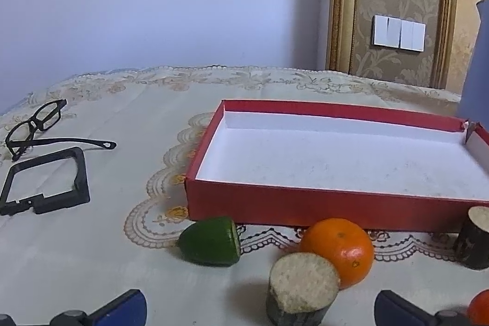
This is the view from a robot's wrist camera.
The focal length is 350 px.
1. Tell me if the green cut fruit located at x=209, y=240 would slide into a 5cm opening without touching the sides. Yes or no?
yes
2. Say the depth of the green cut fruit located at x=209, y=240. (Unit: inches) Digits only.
8.0
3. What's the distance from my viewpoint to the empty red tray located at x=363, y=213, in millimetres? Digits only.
234
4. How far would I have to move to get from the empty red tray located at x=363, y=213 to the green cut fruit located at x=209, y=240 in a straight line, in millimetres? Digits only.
107
